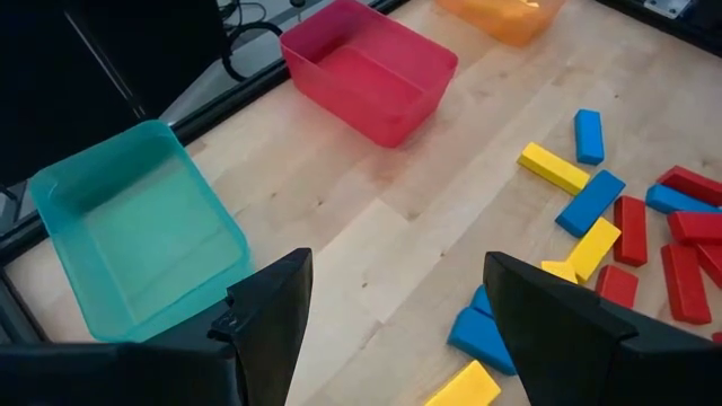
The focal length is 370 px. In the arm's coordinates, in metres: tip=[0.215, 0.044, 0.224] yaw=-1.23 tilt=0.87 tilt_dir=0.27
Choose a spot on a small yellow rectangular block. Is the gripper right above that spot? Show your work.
Small yellow rectangular block: pixel (595, 244)
Going straight down, the gripper lands at: (355, 364)
Error right in the picture ≈ 0.241 m
Error up in the picture ≈ 0.111 m
Picture right, in the arm's axes = (cos(yaw), sin(yaw)) = (cos(-1.23), sin(-1.23)) = (0.334, -0.942)
Picture up, in the arm's axes = (-sin(yaw), cos(yaw)) = (0.942, 0.334)
Move = error right × picture right + error up × picture up = 0.241 × (0.334, -0.942) + 0.111 × (0.942, 0.334) = (0.185, -0.190) m
Goal = tip + move = (0.215, 0.044) + (0.185, -0.190) = (0.400, -0.146) m
Distance to move = √(0.185² + (-0.190)²) = 0.265 m
Lined up (within 0.02 m)? 0.265 ≥ 0.02, so no
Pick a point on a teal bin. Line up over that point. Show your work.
Teal bin: pixel (149, 240)
Going straight down, the gripper lands at: (355, 364)
Error right in the picture ≈ -0.206 m
Error up in the picture ≈ 0.112 m
Picture right, in the arm's axes = (cos(yaw), sin(yaw)) = (cos(-1.23), sin(-1.23)) = (0.334, -0.942)
Picture up, in the arm's axes = (-sin(yaw), cos(yaw)) = (0.942, 0.334)
Move = error right × picture right + error up × picture up = -0.206 × (0.334, -0.942) + 0.112 × (0.942, 0.334) = (0.037, 0.231) m
Goal = tip + move = (0.215, 0.044) + (0.037, 0.231) = (0.252, 0.275) m
Distance to move = √(0.037² + 0.231²) = 0.234 m
Already lined up (within 0.02 m)? 0.234 ≥ 0.02, so no
